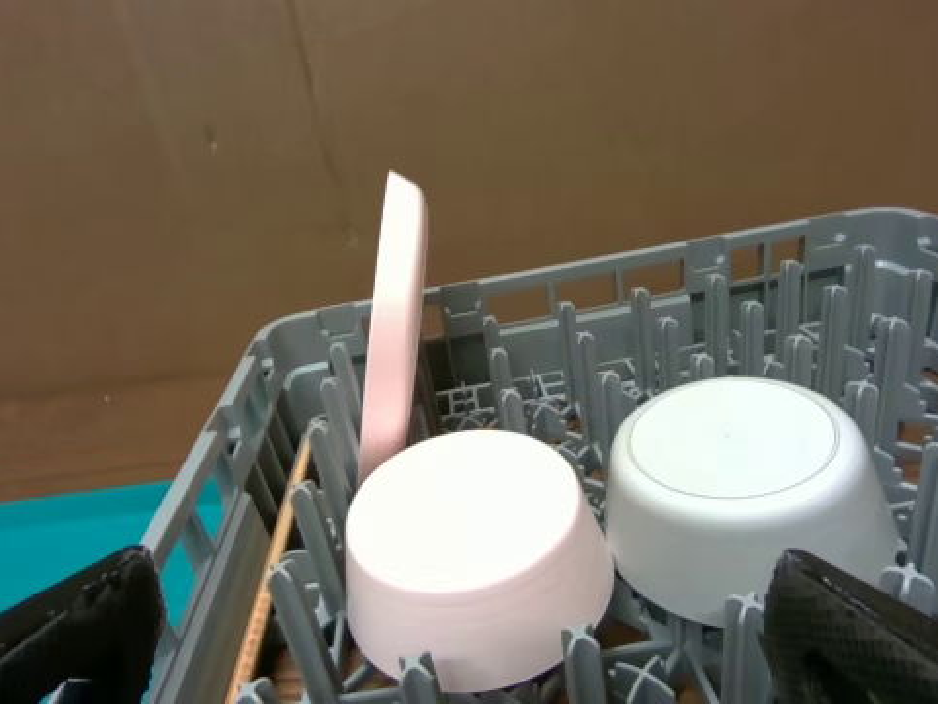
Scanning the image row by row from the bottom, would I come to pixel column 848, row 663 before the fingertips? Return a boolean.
true
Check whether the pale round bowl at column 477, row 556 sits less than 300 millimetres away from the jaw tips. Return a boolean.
true
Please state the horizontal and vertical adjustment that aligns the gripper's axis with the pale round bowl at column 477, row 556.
5 millimetres right, then 93 millimetres down
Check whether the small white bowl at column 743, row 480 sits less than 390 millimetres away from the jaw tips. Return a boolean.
true
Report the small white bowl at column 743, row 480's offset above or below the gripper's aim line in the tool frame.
69 millimetres down
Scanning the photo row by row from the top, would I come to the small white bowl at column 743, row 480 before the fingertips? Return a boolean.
true
